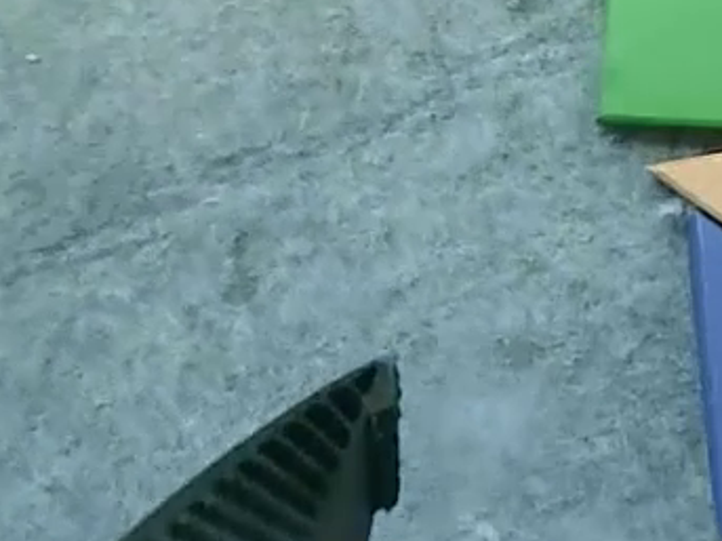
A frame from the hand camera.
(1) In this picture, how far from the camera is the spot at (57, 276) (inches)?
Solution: The spot at (57, 276) sits about 9.6 inches away.
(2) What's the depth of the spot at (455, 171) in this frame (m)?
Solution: 0.208 metres or so.
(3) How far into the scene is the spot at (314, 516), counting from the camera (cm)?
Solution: Maybe 10.2 centimetres.
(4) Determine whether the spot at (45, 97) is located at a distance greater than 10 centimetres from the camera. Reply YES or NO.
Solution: YES
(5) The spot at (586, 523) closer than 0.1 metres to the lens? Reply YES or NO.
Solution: NO
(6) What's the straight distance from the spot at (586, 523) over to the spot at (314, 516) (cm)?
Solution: I get 12.3 centimetres.
